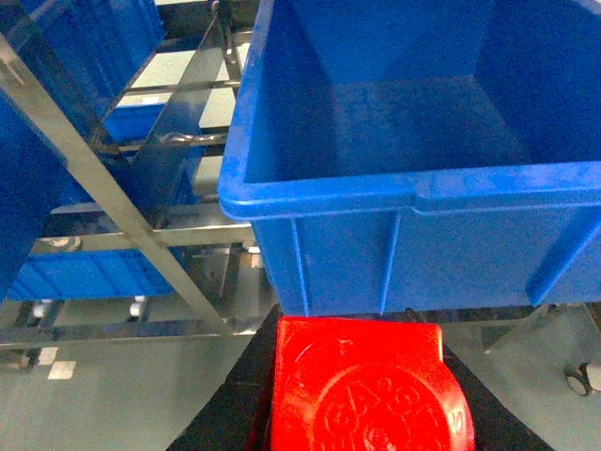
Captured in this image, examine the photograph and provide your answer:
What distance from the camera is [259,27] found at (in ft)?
1.39

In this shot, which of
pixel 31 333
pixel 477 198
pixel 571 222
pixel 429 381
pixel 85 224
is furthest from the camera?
pixel 31 333

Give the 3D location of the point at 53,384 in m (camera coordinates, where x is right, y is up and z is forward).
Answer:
(-0.714, -0.425, 1.053)

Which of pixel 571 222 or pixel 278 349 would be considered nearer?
pixel 278 349

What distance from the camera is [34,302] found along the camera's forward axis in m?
0.90

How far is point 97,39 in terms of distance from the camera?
2.120 ft

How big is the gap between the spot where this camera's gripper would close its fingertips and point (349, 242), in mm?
164

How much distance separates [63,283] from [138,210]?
571 mm

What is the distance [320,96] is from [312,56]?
0.212ft

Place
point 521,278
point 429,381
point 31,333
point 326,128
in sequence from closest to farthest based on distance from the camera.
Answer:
1. point 429,381
2. point 521,278
3. point 326,128
4. point 31,333

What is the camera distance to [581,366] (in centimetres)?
90.3

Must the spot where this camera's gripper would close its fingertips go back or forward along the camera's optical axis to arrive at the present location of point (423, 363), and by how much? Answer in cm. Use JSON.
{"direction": "back", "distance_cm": 3.4}

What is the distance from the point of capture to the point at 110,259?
773 mm

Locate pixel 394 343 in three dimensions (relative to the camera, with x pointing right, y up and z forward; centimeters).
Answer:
(1.6, -2.0, 6.9)

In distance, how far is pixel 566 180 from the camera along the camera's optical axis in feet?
0.71

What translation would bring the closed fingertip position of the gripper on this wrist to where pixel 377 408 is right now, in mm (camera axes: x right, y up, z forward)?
(3, -7, -38)

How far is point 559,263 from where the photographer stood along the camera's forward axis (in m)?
0.28

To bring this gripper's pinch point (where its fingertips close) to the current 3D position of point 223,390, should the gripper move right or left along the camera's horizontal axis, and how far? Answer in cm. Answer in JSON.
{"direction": "left", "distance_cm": 2.4}

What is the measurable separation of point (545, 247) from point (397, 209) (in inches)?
4.96

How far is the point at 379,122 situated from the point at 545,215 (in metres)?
0.38

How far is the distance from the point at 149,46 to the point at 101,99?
30.0 centimetres

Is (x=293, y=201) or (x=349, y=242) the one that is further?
(x=349, y=242)

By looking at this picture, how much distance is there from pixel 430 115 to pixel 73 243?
0.53 meters

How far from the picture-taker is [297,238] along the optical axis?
0.833ft

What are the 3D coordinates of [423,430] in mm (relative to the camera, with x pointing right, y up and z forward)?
(19, -32, 61)

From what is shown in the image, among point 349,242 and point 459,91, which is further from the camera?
point 459,91

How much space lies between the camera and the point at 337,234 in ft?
0.84
